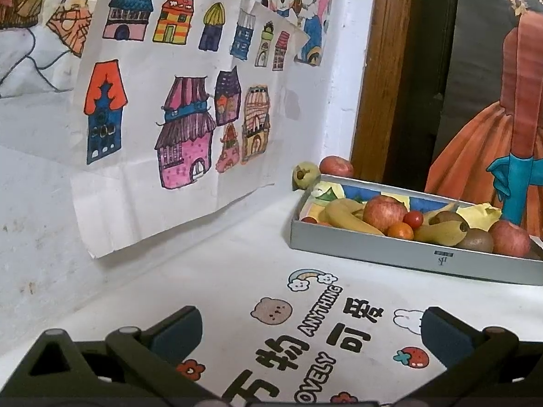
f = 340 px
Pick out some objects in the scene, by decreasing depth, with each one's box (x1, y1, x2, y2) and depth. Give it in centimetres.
- red apple: [319, 156, 354, 178], 67.1 cm
- green fruit: [292, 162, 320, 190], 61.8 cm
- yellow banana: [324, 199, 384, 235], 46.3 cm
- brown kiwi: [428, 211, 467, 225], 43.8 cm
- red apple: [362, 195, 408, 233], 43.5 cm
- red tomato: [403, 210, 423, 229], 42.8 cm
- orange fruit: [386, 221, 414, 240], 41.5 cm
- red apple: [489, 219, 531, 257], 40.1 cm
- brown kiwi: [454, 228, 494, 253], 38.3 cm
- yellow banana: [414, 221, 469, 246], 36.6 cm

